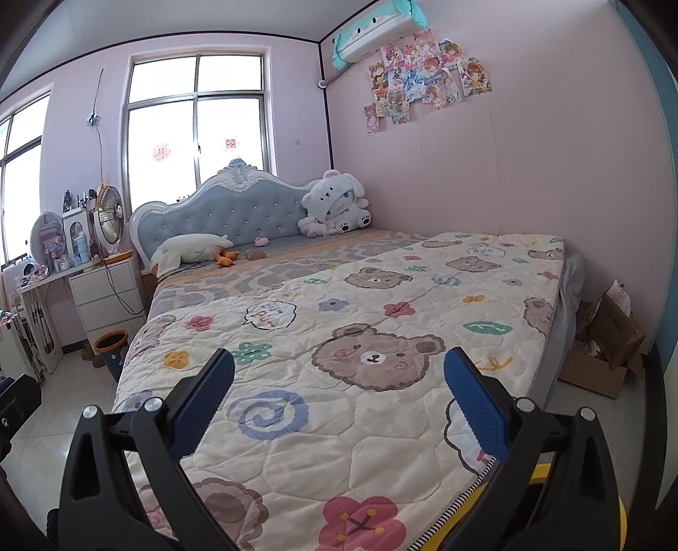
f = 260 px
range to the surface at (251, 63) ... 2037 millimetres
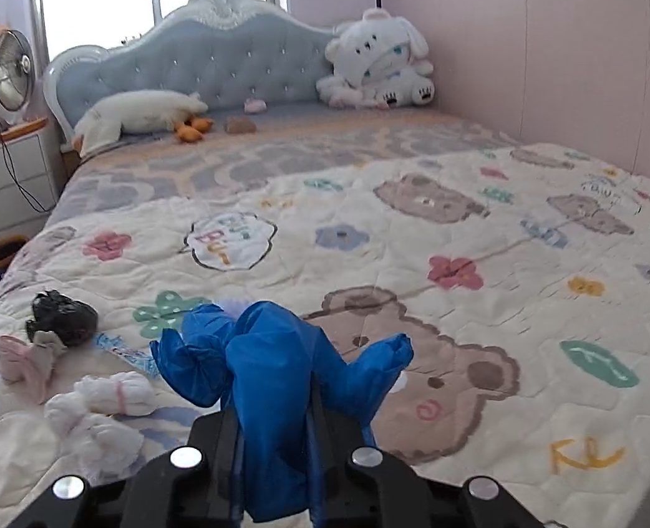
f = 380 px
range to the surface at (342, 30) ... 2014 millimetres
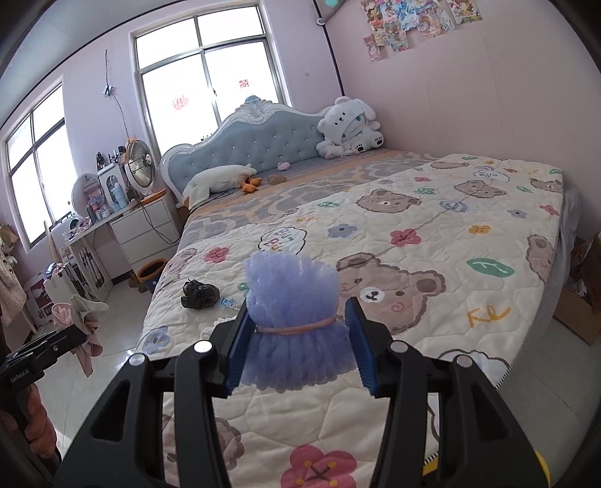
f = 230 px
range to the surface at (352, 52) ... 1730 millimetres
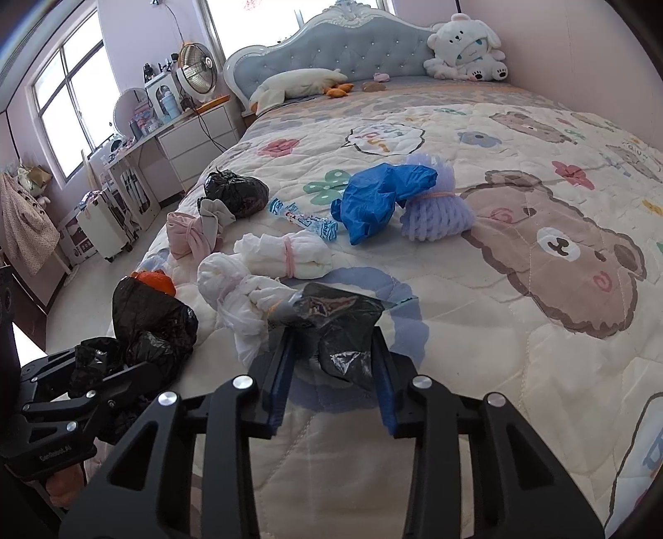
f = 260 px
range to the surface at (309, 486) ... 90 millimetres
